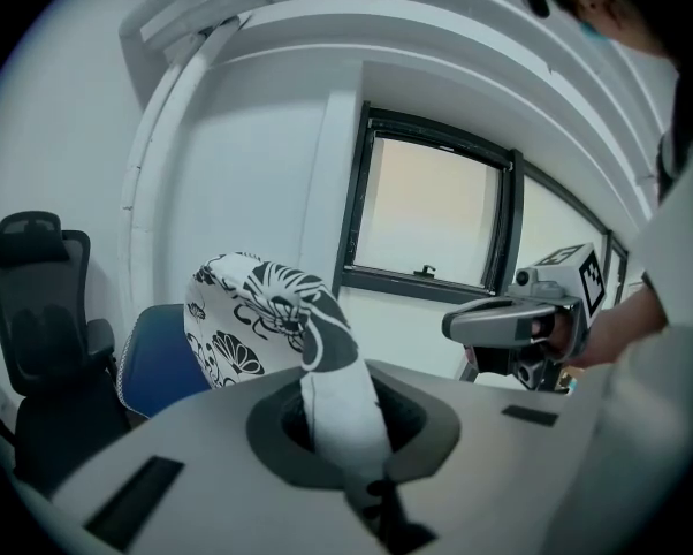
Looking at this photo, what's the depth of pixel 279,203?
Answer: 53.5cm.
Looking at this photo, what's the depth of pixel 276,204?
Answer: 53.6cm.
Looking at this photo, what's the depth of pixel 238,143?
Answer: 49.9cm.
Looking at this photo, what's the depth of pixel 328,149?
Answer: 47.4cm.
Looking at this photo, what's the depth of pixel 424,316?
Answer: 90.2cm.
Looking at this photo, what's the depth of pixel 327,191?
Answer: 50.0cm.
